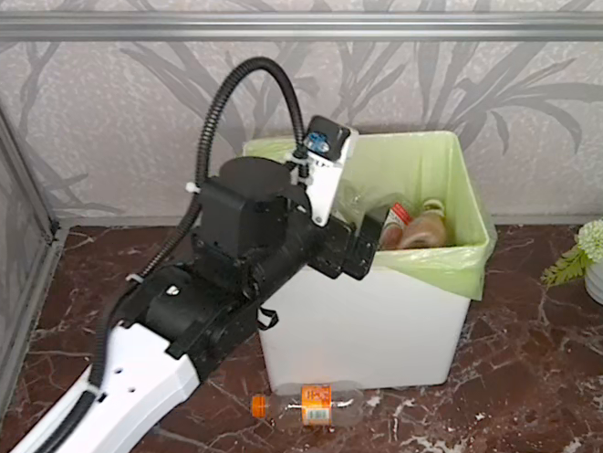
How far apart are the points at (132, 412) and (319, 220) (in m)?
0.242
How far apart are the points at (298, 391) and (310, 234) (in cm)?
39.8
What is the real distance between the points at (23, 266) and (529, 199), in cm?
94.1
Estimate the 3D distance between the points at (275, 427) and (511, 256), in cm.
52.7
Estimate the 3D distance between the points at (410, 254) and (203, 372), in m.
0.334
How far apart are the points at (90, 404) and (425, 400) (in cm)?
63.7
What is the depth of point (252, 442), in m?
0.958
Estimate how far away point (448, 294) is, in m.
0.819
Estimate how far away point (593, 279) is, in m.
1.090
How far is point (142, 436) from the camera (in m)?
0.498
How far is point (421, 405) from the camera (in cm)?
99.9
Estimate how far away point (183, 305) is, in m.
0.507
